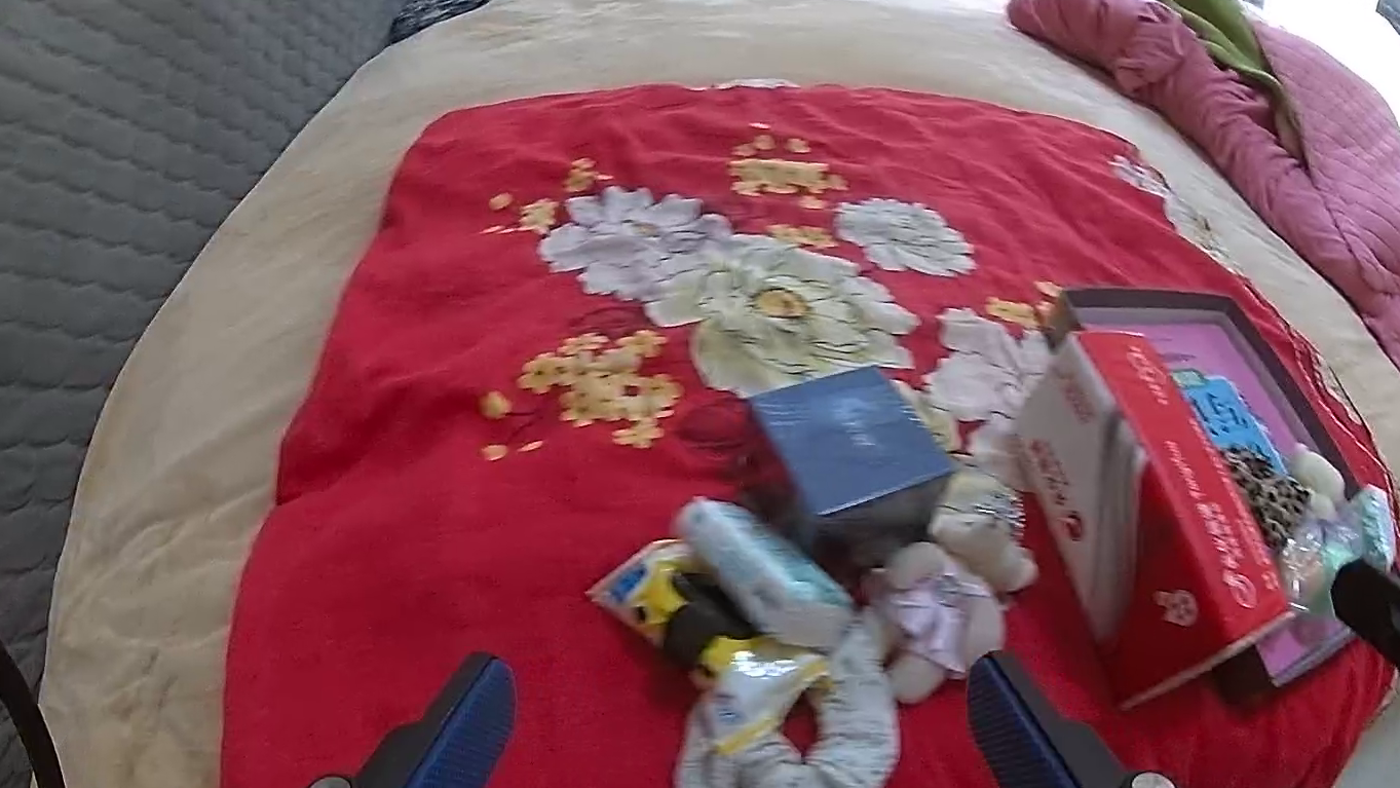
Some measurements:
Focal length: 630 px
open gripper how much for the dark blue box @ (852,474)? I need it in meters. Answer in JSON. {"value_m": 0.084}
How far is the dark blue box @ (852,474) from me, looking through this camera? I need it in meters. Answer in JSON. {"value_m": 0.267}
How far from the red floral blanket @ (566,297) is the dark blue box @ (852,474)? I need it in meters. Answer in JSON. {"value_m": 0.256}
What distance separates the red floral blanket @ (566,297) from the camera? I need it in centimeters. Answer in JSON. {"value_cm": 41.2}
